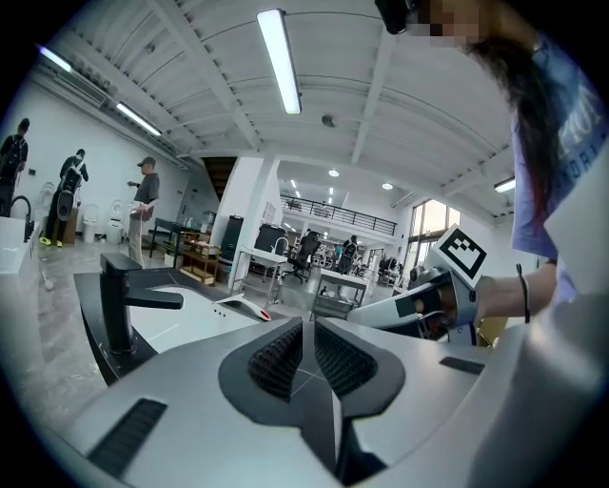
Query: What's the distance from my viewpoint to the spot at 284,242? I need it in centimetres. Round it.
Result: about 267 cm
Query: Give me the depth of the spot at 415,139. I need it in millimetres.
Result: about 1471 mm
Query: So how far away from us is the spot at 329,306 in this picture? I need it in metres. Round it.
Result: about 2.32 m
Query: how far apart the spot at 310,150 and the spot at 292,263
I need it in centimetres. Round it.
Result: about 232 cm
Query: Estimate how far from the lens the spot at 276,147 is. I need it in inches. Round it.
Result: about 96 in
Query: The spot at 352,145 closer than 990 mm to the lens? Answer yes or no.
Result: no
